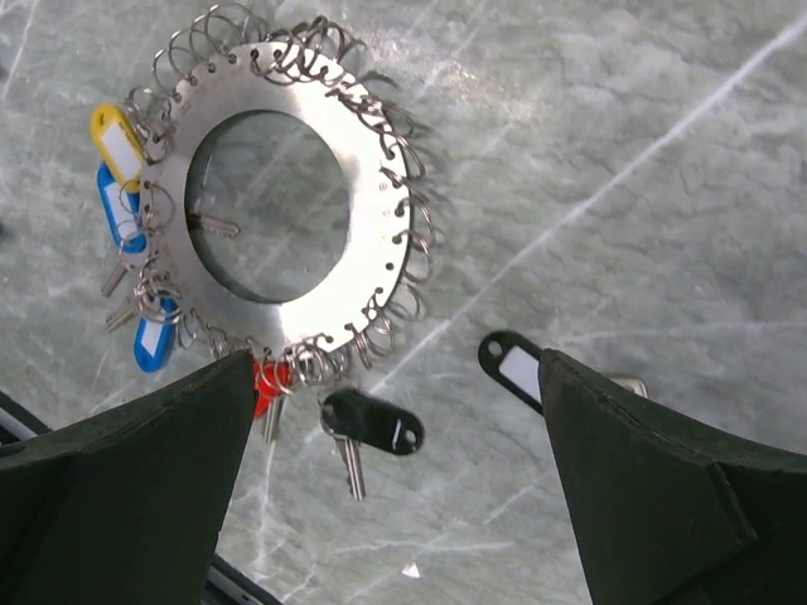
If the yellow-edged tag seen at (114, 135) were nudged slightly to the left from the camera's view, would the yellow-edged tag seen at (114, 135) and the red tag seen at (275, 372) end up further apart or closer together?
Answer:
further apart
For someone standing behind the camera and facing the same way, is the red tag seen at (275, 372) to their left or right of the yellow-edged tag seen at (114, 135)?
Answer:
right
